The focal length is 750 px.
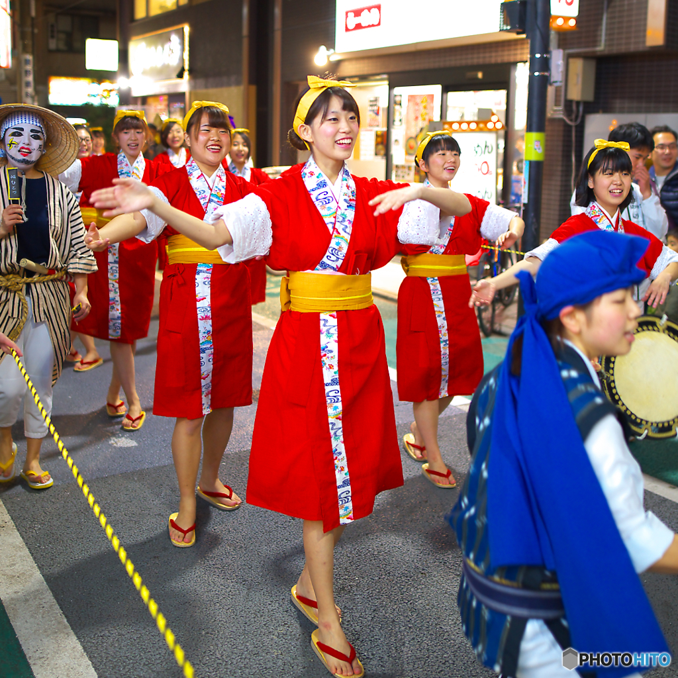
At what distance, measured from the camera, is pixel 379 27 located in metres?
12.1

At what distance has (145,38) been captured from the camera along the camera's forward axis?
21125 millimetres

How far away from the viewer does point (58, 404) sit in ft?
18.6

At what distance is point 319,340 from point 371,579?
4.07ft

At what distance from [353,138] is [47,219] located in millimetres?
2010

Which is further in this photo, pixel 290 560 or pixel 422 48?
pixel 422 48

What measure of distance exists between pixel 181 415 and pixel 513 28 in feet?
16.5

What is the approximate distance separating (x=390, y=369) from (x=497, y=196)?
4418 mm

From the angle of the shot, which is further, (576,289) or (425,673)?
(425,673)

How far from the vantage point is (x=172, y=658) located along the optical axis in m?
2.75

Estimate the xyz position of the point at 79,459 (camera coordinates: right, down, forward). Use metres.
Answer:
(-1.62, 0.75, 4.65)

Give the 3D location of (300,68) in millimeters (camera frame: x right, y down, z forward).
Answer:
(-739, -5251, 14484)

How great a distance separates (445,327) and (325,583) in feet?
6.44

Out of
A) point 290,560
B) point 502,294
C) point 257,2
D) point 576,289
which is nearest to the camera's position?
point 576,289

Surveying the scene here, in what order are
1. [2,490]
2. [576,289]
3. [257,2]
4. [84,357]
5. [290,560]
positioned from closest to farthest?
[576,289] → [290,560] → [2,490] → [84,357] → [257,2]

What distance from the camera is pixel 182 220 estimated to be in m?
2.34

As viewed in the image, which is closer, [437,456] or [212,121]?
[212,121]

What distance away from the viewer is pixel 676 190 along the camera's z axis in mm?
5512

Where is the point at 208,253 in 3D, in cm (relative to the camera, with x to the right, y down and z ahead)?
(-64, -42, 366)

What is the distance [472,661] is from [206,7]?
17913mm

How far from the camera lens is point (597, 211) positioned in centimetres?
380

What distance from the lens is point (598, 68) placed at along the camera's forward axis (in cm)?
914

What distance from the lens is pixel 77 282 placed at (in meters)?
4.16
